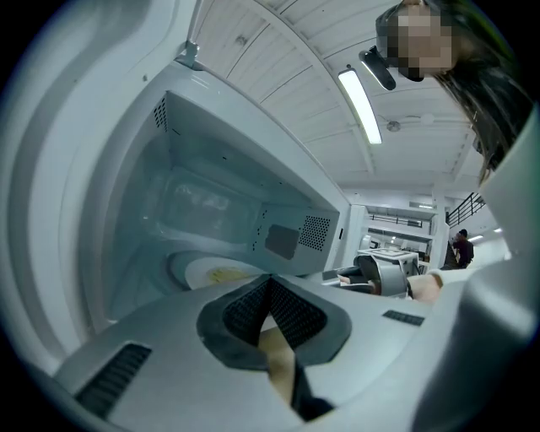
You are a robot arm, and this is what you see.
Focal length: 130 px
the plate seen at [211, 272] z-depth: 16.1 centimeters.
greater camera distance (the spot at pixel [191, 202], the spot at pixel [348, 159]): The spot at pixel [348, 159].
range to the spot at pixel [292, 179]: 14.9 centimeters.
